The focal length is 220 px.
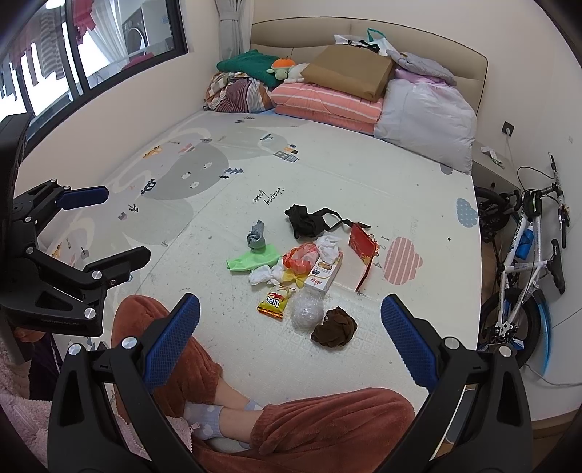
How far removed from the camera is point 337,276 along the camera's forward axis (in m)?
0.546

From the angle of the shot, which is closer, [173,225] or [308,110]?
[173,225]

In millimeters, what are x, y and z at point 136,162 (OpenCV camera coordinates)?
(-875, -408, 1006)

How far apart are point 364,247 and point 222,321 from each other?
39.3 cm

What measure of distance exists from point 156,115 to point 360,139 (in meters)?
1.238

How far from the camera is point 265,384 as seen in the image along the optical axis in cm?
40.5

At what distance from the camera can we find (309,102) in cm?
100.6

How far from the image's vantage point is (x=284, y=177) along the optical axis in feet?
2.559

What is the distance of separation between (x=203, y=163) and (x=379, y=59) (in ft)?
3.247

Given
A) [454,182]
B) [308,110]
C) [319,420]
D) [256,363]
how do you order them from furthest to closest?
[308,110], [454,182], [256,363], [319,420]

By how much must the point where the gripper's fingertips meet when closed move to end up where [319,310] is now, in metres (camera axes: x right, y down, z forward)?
(0.059, 0.124, 0.320)

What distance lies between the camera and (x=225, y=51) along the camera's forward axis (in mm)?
1195

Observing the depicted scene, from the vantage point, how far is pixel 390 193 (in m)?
0.726

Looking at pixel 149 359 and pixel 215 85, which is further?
pixel 215 85

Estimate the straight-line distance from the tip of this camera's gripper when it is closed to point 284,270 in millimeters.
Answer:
407

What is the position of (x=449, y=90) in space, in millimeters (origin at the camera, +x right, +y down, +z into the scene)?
(726, -656, 669)

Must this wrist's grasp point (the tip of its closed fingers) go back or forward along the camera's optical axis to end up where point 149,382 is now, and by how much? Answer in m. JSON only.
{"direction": "back", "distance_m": 0.068}

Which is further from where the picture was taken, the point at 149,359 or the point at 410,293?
the point at 410,293

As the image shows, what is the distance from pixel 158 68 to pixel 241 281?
1.405 m

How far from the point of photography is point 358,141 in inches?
36.97

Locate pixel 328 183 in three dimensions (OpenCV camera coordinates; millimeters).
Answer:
(131, -176, 760)

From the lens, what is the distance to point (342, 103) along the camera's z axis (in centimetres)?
92.5

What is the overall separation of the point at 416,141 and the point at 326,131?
43.5cm

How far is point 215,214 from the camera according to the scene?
26.67 inches

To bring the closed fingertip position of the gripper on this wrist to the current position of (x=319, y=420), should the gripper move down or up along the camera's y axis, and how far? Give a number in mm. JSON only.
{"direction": "down", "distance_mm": 264}

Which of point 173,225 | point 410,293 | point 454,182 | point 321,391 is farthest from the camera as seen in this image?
point 454,182

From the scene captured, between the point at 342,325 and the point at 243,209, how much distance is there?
0.457 meters
